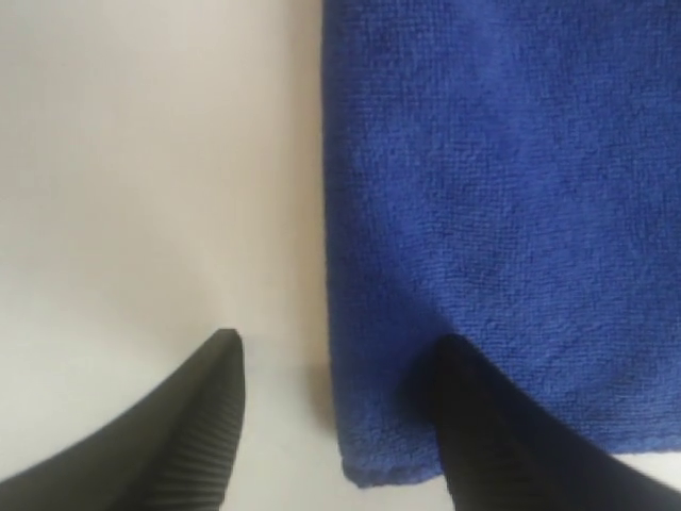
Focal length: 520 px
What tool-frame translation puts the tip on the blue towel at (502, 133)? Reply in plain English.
Estimate: 36 millimetres to the right, 53 millimetres up and 11 millimetres forward.
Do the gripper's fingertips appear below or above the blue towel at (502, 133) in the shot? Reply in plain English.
In the shot, the gripper's fingertips are below the blue towel at (502, 133).
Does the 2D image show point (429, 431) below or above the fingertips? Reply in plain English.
In the 2D image, point (429, 431) is below the fingertips.
